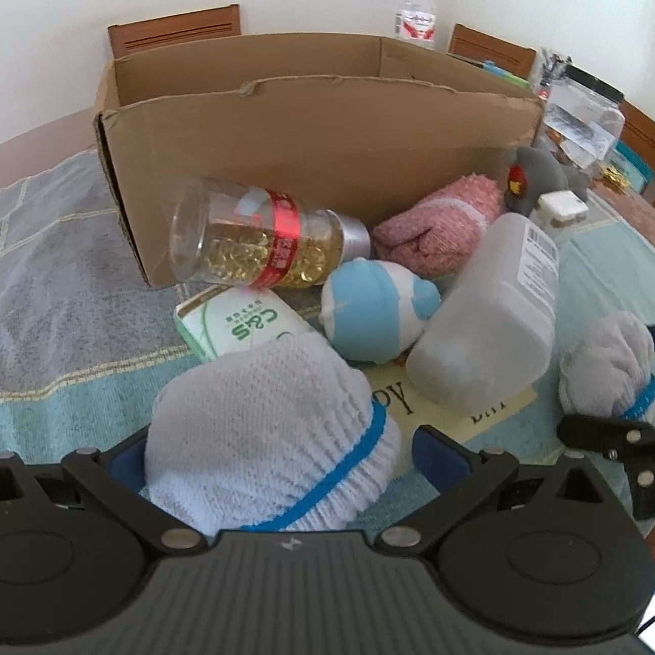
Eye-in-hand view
Any idea how wide the capsule bottle at (265, 240) is?
[1] 9 centimeters
[2] 4 centimeters
[3] 2 centimeters
2
What's the range from the camera to the blue-and-white soft toy at (371, 313)?
[1] 14 centimeters
[2] 28 centimeters
1
Tell me how far into the scene the pink knit roll at (437, 235) sits, measured from the camera.
[1] 11 centimeters
[2] 16 centimeters
2
What distance is the tissue pack at (240, 323) from the camera at?
[1] 16 centimeters
[2] 9 centimeters
[3] 28 centimeters
1
